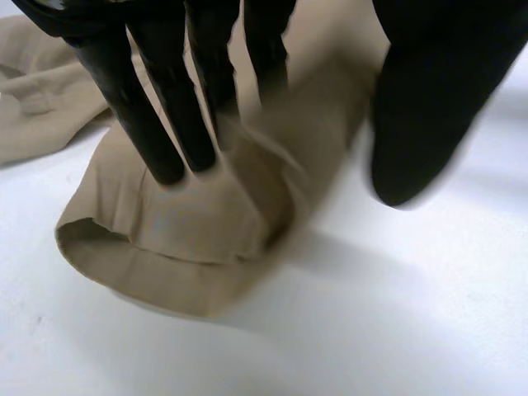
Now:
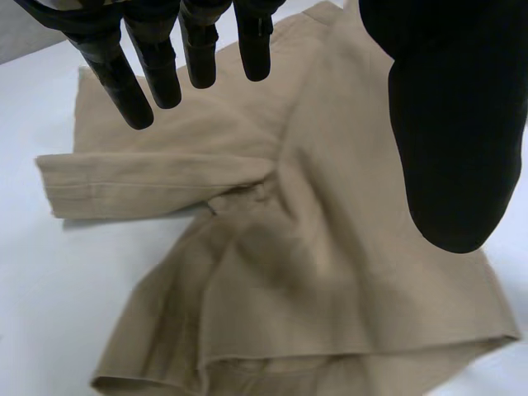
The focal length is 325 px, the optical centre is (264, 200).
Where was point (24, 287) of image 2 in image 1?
[41, 269]
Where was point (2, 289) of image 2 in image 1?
[22, 280]
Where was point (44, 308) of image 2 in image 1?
[68, 277]
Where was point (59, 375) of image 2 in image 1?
[110, 320]
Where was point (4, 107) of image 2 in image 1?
out of view
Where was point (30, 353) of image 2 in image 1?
[76, 315]
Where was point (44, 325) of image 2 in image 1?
[76, 290]
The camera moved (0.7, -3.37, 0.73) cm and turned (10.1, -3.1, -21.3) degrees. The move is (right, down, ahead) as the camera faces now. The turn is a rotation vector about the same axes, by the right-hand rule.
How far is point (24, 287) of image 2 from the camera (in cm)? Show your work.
Match in image 1: (41, 269)
Lens distortion: small
Corrected for the turn = (41, 269) rotated by (-10.1, 3.1, 21.3) degrees = (39, 242)
Parallax in y = 242 - 287 = -45 px
Pixels from centre = 242 - 200 = 42 px
Depth = (focal length * move down - pixels from centre * move ahead) / parallax = (325 * (-3.37) - 42 * 0.73) / (-45) = (-1095.25 - 30.66) / (-45) = -1125.91 / (-45) = 25.0 cm
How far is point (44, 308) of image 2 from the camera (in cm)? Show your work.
Match in image 1: (68, 277)
Lens distortion: small
Corrected for the turn = (68, 277) rotated by (-10.1, 3.1, 21.3) degrees = (59, 260)
Parallax in y = 260 - 308 = -48 px
Pixels from centre = 260 - 200 = 60 px
Depth = (focal length * move down - pixels from centre * move ahead) / parallax = (325 * (-3.37) - 60 * 0.73) / (-48) = (-1095.25 - 43.8) / (-48) = -1139.05 / (-48) = 23.7 cm
